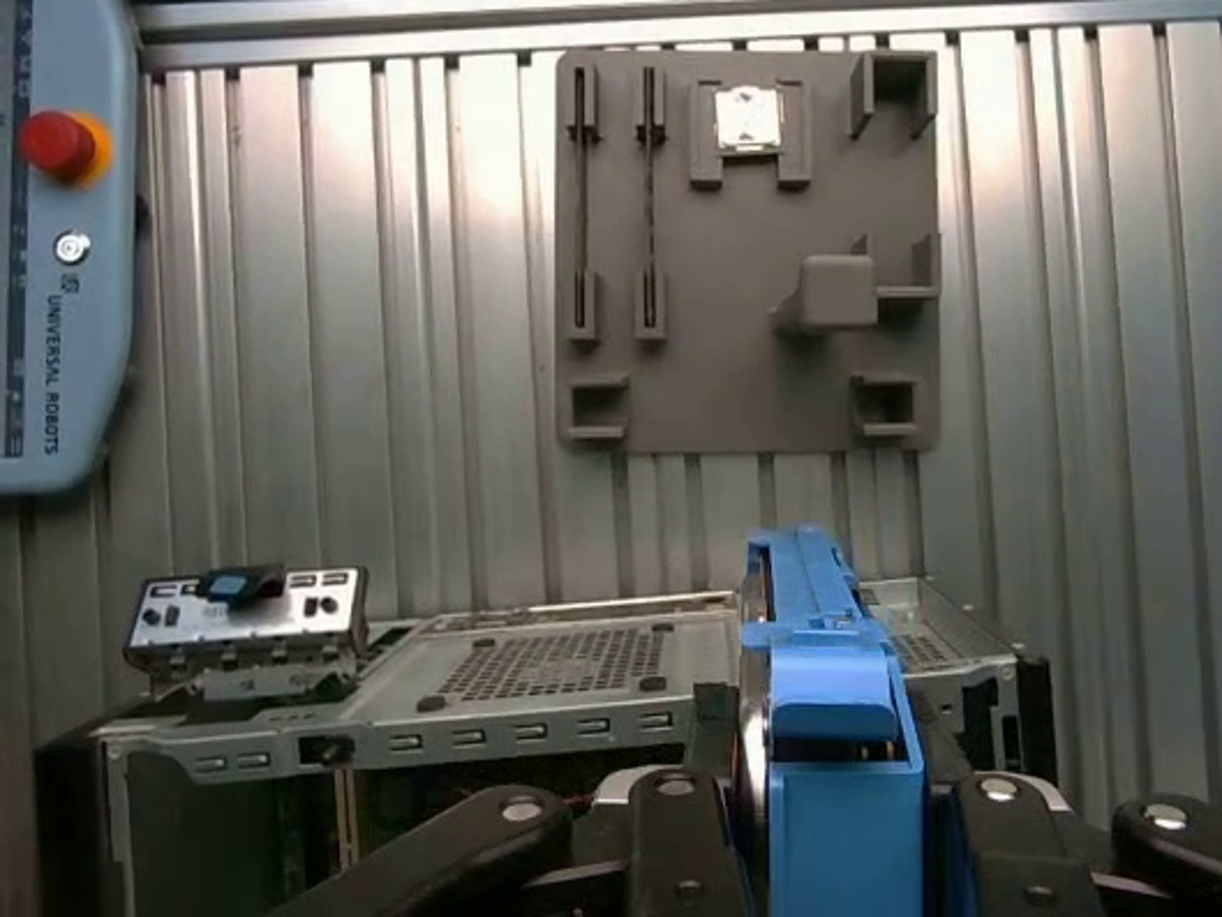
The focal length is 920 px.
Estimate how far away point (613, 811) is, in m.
0.112
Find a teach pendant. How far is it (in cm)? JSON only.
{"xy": [58, 202], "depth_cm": 45.4}
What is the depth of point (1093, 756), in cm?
50.0
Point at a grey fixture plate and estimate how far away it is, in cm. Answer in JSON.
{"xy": [751, 250], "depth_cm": 49.4}
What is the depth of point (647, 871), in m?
0.092
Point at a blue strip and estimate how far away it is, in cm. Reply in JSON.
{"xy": [814, 675], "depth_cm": 12.5}
